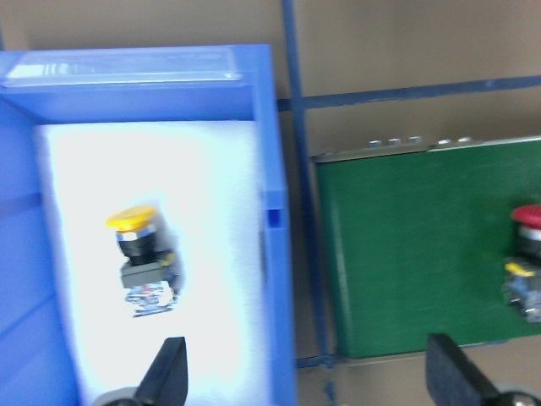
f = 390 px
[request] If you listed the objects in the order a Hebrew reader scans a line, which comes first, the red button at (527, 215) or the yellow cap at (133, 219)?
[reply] the red button
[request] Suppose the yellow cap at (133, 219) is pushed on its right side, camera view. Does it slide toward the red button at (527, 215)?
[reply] no
